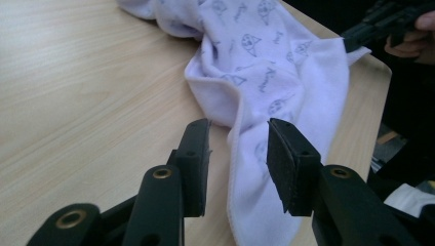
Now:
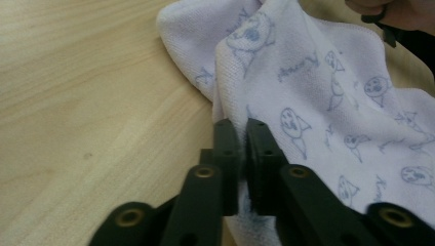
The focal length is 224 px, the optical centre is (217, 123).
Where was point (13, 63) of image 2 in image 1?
[91, 51]
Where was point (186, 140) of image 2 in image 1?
[174, 90]
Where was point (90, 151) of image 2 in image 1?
[124, 89]
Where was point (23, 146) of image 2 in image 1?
[95, 83]
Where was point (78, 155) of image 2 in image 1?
[118, 89]
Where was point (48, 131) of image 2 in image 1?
[105, 79]
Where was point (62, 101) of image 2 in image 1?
[112, 68]
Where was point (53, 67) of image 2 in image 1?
[108, 53]
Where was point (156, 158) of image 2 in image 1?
[157, 95]
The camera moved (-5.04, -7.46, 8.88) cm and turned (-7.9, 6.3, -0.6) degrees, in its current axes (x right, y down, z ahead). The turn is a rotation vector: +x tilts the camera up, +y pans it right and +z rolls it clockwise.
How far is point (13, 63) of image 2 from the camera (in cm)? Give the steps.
In image 1: (91, 51)
Lens distortion: small
Without the rotation = (91, 51) rotated by (7.9, -6.3, 0.6) degrees = (48, 6)
Parallax in y = 6 - 63 = -57 px
Pixels from centre = 6 - 123 = -117 px
Depth = (focal length · move down - pixels from centre · move ahead) / parallax = (224 · (-7.46) - (-117) · 8.88) / (-57) = (-1671.04 - (-1038.96)) / (-57) = -632.08 / (-57) = 11.1 cm
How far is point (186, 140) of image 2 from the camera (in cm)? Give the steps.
In image 1: (174, 90)
Lens distortion: small
Without the rotation = (174, 90) rotated by (7.9, -6.3, 0.6) degrees = (147, 56)
Parallax in y = 56 - 140 = -84 px
Pixels from centre = 56 - 123 = -67 px
Depth = (focal length · move down - pixels from centre · move ahead) / parallax = (224 · (-7.46) - (-67) · 8.88) / (-84) = (-1671.04 - (-594.96)) / (-84) = -1076.08 / (-84) = 12.8 cm
